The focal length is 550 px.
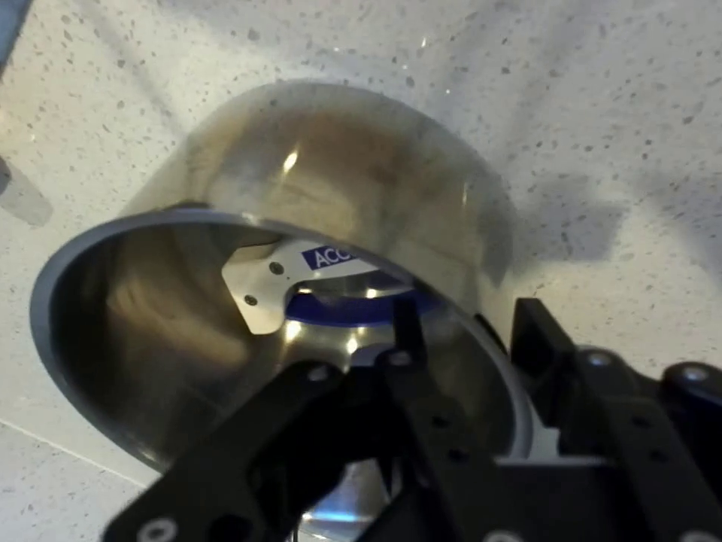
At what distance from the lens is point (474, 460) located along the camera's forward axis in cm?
8.7

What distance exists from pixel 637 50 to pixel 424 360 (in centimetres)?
14.0

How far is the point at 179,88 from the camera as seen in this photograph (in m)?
0.236

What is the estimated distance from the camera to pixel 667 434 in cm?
9.3

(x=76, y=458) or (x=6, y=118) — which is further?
(x=76, y=458)

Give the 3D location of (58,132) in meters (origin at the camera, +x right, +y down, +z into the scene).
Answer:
(-0.146, -0.067, 0.266)

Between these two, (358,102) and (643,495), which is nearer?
(643,495)

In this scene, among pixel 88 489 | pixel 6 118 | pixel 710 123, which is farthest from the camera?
pixel 88 489

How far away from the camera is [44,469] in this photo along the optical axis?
49.0cm

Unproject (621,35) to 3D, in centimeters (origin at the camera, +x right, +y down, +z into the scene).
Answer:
(8.8, -8.0, 18.7)

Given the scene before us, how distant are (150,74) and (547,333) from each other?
0.636 feet

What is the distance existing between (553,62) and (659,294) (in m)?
0.124

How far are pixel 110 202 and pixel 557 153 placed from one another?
0.724 ft

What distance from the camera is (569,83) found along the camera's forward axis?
20.1 cm

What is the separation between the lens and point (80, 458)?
1.672 ft

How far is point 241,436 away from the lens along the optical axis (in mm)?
99

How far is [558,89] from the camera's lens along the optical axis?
0.203 meters

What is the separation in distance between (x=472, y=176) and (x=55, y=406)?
0.404 meters

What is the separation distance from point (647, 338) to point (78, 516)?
480 mm

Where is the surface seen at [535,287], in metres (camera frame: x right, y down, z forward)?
(0.084, 0.008, 0.268)

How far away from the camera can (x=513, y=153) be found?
0.224 meters

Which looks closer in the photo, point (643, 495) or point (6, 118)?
point (643, 495)

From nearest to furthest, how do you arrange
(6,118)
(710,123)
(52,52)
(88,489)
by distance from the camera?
1. (710,123)
2. (52,52)
3. (6,118)
4. (88,489)
